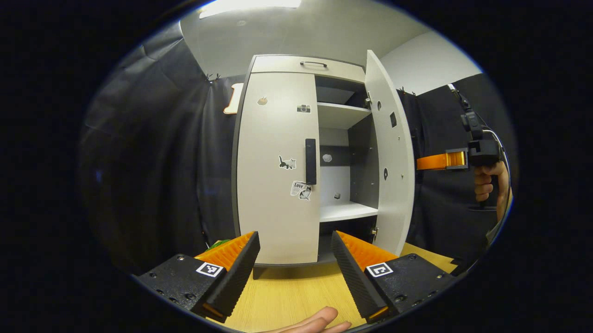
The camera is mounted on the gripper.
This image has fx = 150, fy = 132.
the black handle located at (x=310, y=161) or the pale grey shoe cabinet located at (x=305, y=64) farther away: pale grey shoe cabinet
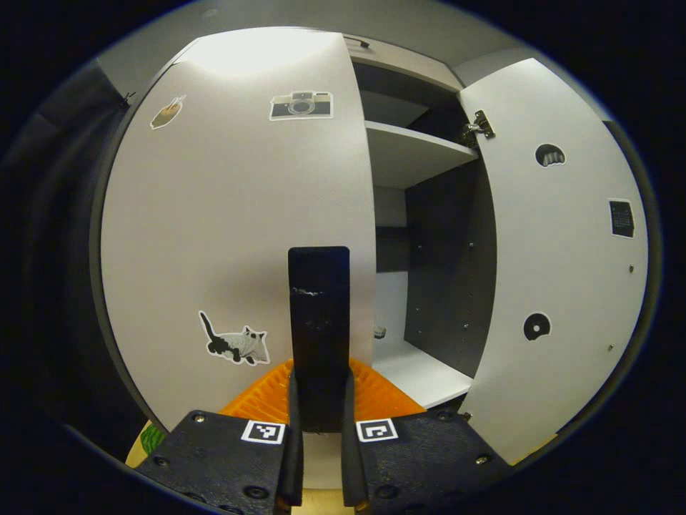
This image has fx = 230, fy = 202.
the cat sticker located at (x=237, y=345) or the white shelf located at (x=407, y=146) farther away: white shelf
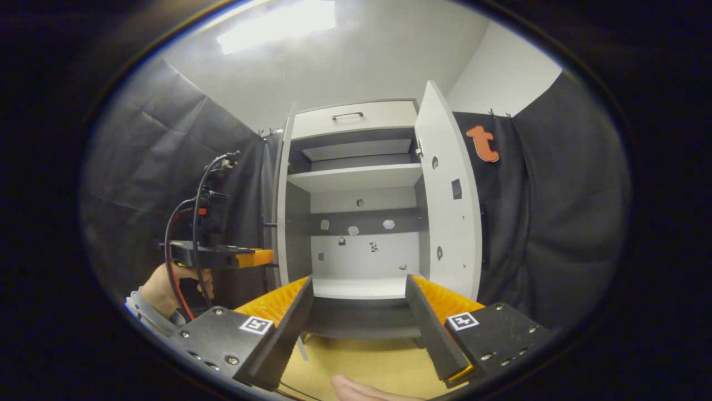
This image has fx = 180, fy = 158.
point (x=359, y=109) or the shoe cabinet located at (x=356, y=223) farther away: shoe cabinet located at (x=356, y=223)
